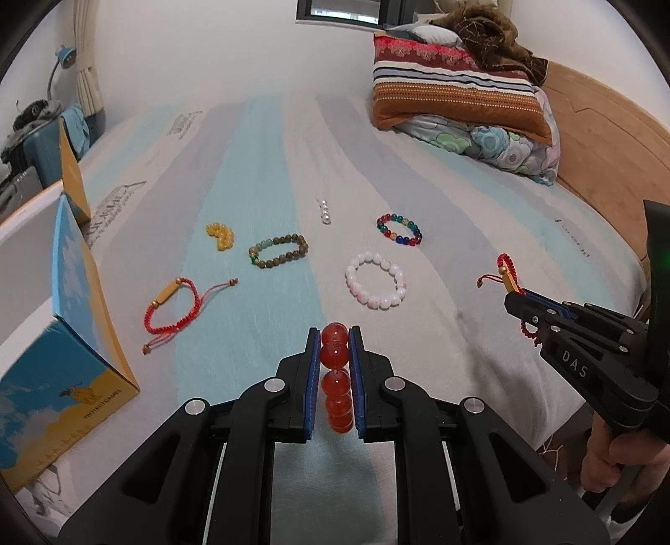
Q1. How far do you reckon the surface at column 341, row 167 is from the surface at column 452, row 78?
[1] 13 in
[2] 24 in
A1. 2

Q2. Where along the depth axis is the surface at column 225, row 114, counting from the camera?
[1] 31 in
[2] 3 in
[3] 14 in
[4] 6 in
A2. 1

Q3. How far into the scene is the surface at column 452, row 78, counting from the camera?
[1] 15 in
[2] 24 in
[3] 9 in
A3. 2

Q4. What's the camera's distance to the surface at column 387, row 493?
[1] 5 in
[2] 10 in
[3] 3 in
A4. 1

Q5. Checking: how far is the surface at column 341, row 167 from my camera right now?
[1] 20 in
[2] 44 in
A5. 1

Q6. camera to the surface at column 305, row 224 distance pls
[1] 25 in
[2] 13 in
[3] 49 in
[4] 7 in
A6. 2

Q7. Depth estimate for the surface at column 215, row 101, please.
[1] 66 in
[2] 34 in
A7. 2

